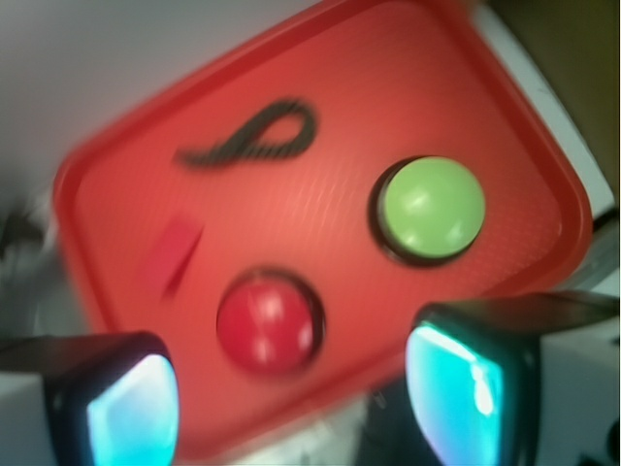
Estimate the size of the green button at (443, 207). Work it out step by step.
Real size ≈ 7.7 cm
Edges: (379, 207), (484, 207)
Size in the image = 484 - 379 = 105 px
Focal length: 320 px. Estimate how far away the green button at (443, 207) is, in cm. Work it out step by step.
Depth = focal length × real size / size in the image = 320 × 7.7 / 105 = 23.5 cm
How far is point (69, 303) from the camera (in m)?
0.291
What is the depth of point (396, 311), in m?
0.255
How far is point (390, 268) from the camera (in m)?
0.259
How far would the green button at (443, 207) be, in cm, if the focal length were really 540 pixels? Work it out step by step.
Depth = focal length × real size / size in the image = 540 × 7.7 / 105 = 39.6 cm
